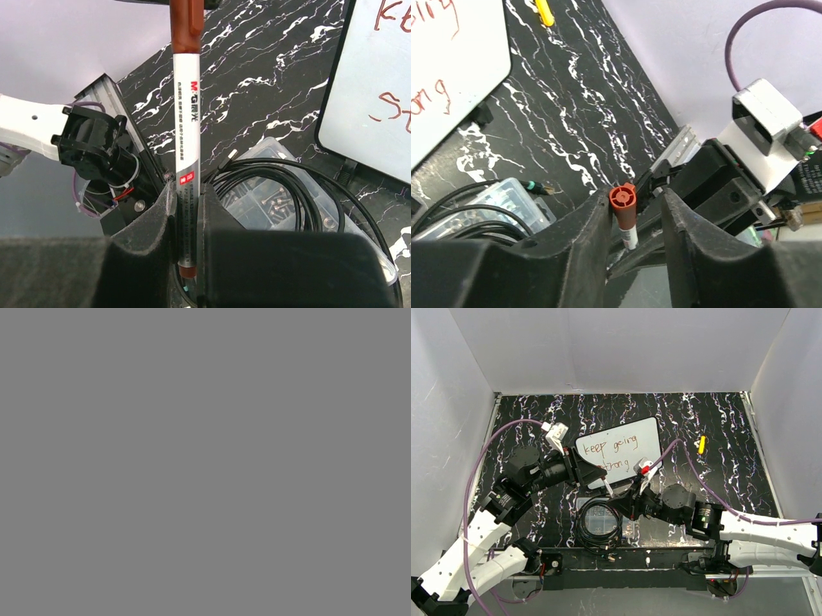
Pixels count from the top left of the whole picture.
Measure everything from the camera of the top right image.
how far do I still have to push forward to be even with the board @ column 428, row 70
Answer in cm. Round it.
17 cm

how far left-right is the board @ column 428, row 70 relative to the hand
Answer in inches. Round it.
8 in left

